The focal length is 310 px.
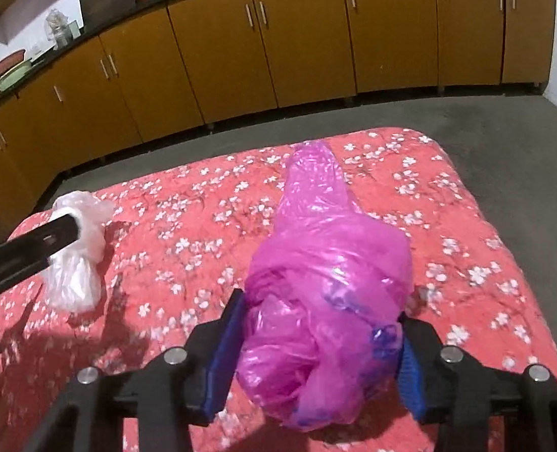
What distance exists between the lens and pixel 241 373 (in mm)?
93

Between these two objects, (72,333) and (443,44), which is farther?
(443,44)

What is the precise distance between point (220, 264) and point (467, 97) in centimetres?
159.9

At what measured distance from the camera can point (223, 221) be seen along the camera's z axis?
0.226m

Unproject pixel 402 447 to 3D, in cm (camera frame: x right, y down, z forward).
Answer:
(4.8, 9.3, 9.7)

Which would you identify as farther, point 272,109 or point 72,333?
point 272,109

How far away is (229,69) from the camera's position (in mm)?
1280

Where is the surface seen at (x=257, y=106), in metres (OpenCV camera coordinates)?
(-0.110, -0.570, 1.417)

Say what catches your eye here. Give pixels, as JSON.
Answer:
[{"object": "clear bag", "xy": [76, 250]}]

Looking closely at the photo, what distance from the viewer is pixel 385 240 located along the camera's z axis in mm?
107

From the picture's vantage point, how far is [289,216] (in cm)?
12.7

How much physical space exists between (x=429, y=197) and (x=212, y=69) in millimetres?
1359

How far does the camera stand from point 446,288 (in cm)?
14.3

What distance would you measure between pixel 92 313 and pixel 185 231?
9.7 centimetres

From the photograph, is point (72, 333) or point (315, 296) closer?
point (315, 296)

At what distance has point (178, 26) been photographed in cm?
112.0

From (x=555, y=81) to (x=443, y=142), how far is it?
964 mm

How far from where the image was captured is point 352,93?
1.342 meters
